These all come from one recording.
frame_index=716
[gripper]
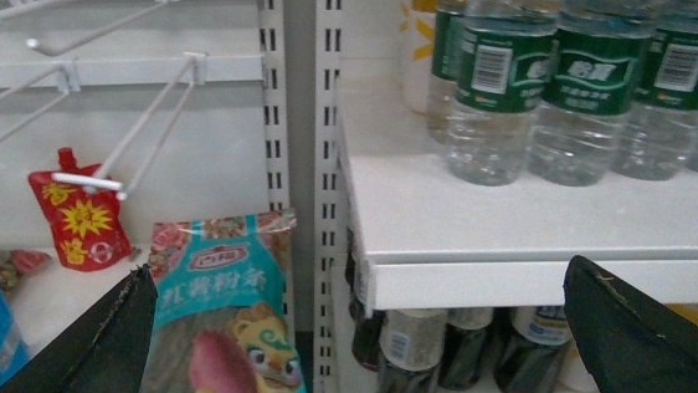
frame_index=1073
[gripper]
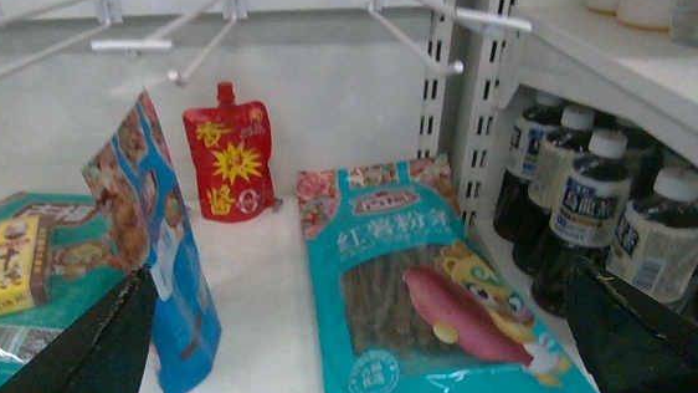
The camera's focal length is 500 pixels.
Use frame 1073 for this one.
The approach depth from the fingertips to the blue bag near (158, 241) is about twenty-one centimetres.
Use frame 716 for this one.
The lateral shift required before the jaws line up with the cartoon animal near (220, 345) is ten centimetres to the left.
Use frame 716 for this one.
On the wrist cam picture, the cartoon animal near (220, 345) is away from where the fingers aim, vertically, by thirty-three centimetres down.
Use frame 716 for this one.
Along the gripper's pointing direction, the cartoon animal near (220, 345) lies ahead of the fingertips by twenty-seven centimetres.
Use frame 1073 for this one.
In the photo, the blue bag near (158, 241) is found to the left of the gripper.
